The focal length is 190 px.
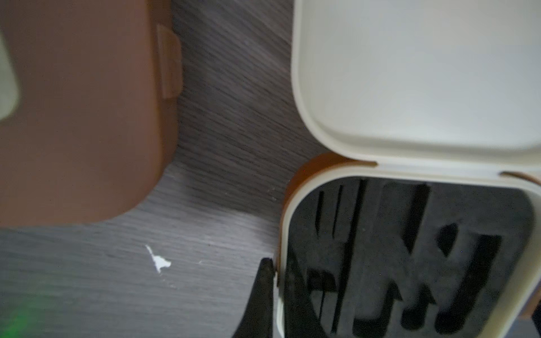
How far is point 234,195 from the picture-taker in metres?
0.106

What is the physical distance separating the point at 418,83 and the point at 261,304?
3.39 inches

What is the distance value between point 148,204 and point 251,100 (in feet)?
0.233

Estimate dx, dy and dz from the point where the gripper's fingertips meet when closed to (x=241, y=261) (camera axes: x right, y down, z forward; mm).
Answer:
(-22, 10, 29)

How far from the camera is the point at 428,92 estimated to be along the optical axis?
6.2cm

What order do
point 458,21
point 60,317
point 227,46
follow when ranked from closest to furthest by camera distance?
1. point 458,21
2. point 227,46
3. point 60,317

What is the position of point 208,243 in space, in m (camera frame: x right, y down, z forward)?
(-0.040, 0.045, 0.113)

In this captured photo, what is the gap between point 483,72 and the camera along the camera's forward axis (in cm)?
6.1

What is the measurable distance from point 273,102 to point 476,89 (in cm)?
7.4

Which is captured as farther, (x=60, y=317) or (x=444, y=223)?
(x=60, y=317)

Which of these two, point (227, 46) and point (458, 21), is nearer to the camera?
point (458, 21)

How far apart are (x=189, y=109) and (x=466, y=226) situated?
0.125 metres

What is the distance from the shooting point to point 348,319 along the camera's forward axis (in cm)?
10.2

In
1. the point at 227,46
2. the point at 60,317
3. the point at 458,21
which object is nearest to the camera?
the point at 458,21

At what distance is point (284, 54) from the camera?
85mm

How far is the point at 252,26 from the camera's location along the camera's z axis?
0.079m

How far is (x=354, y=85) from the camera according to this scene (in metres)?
0.064

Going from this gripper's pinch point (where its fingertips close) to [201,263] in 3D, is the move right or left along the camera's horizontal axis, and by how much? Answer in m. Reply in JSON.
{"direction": "left", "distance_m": 0.046}

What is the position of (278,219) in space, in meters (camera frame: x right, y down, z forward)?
(0.002, 0.033, 0.119)

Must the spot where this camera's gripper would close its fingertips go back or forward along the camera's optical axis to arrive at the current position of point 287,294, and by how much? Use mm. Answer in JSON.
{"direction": "back", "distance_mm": 25}

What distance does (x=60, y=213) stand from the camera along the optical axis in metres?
0.063

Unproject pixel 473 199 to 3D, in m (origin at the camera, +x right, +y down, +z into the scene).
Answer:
(0.072, 0.012, 0.068)

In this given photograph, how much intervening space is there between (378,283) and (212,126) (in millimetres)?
112

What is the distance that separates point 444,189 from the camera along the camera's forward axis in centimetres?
6.6

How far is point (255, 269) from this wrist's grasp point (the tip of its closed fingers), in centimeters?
4.1
